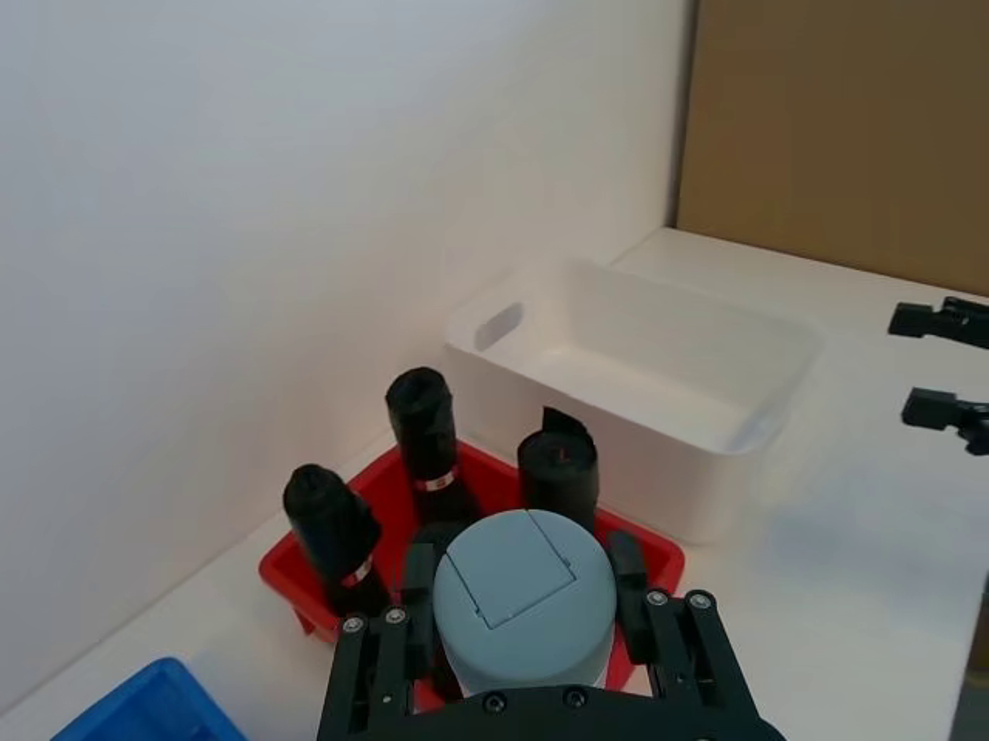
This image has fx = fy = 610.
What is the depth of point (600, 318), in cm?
66.2
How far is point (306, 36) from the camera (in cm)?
42.6
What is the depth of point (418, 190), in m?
0.555
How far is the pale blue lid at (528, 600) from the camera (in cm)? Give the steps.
True span ≈ 5.0 cm
Endpoints: (434, 608), (615, 593)
Apparent span = √((615 - 434)² + (608 - 593)²) = 182 px
Distance = focal length · true span / apparent span = 610 · 5.0 / 182 = 16.8 cm
